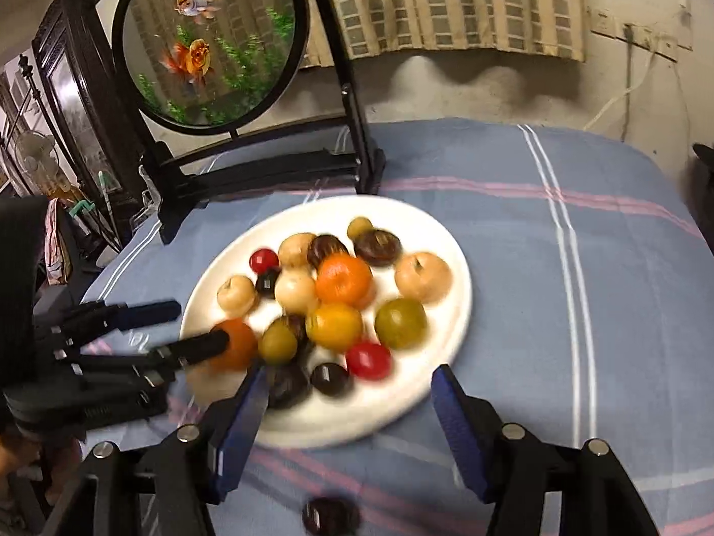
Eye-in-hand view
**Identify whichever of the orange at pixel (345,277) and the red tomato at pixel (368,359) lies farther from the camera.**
the orange

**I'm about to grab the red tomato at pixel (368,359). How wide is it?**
3.2 centimeters

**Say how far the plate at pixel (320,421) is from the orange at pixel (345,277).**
10.8 centimeters

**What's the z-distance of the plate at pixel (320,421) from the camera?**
20.2 centimeters

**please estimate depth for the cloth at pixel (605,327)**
18.3 centimeters

